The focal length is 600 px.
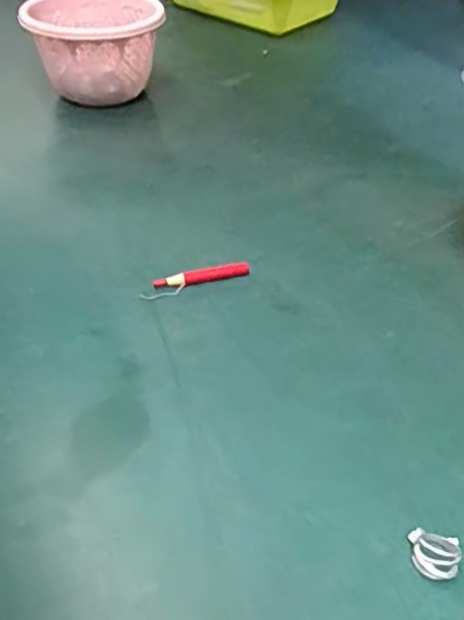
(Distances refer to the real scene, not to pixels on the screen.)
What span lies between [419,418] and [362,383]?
42 millimetres

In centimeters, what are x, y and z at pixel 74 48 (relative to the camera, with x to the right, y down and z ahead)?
(-15.7, -26.0, 61.0)

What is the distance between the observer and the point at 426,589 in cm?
27.9

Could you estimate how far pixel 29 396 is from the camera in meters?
0.360

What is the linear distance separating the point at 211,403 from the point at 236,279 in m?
0.124

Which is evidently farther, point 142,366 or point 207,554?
point 142,366

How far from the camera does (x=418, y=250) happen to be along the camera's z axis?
0.498m

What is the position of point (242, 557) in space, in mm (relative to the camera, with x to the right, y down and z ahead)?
(5, 122, 287)

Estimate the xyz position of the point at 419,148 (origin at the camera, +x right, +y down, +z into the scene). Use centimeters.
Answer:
(19.0, -16.3, 62.3)

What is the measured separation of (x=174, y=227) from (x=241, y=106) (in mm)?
244

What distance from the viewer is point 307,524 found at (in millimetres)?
303

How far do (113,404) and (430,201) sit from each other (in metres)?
0.355

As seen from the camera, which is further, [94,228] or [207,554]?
[94,228]

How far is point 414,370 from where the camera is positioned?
391 mm

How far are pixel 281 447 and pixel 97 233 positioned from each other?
254 millimetres

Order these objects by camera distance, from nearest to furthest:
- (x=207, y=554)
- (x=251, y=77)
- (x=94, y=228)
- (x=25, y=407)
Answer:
1. (x=207, y=554)
2. (x=25, y=407)
3. (x=94, y=228)
4. (x=251, y=77)

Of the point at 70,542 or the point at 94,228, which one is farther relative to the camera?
the point at 94,228

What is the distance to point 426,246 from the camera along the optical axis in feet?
1.655

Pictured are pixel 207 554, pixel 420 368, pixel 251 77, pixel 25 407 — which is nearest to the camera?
pixel 207 554

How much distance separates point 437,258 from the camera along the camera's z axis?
0.492m

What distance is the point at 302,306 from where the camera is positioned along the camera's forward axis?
436 millimetres

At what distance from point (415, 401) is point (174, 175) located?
30.0 cm

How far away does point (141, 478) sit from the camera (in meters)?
0.320
